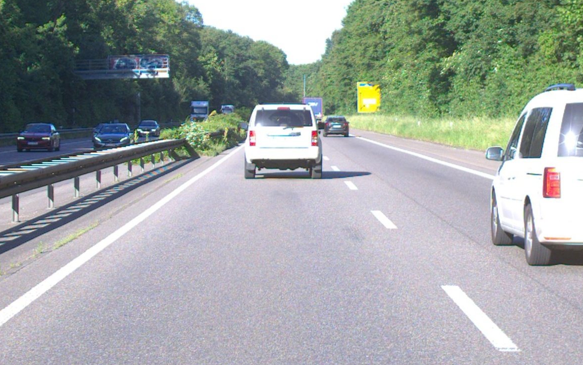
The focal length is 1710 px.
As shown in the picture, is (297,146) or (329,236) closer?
(329,236)

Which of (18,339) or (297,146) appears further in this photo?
(297,146)

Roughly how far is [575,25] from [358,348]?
6766 cm

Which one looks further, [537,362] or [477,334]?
[477,334]

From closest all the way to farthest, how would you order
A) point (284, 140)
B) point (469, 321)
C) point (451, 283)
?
point (469, 321), point (451, 283), point (284, 140)

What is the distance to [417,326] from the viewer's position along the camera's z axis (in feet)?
41.4

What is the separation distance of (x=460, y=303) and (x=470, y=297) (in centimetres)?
53

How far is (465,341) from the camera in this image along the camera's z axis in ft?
38.7

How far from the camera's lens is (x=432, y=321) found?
506 inches

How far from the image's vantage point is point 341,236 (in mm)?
21472

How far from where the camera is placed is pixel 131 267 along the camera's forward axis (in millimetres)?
17055

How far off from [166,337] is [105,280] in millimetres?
3996

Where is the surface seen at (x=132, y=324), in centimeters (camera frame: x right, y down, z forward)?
(-116, 103, 1256)

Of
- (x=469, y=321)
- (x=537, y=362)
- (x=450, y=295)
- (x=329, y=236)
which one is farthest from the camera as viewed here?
(x=329, y=236)

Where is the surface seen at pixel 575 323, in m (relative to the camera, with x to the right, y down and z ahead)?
(2.11, 1.04, 12.72)

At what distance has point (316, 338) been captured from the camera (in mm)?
11870

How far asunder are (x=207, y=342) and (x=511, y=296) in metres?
3.82

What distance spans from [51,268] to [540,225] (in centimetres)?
496

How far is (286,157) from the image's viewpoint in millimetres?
38613

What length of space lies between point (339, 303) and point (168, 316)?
5.41 ft

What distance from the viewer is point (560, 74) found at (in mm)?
76513

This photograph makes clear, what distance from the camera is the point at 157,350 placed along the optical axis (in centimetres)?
1125

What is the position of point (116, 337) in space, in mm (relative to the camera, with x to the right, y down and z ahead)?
(-1199, 1054, 11755)
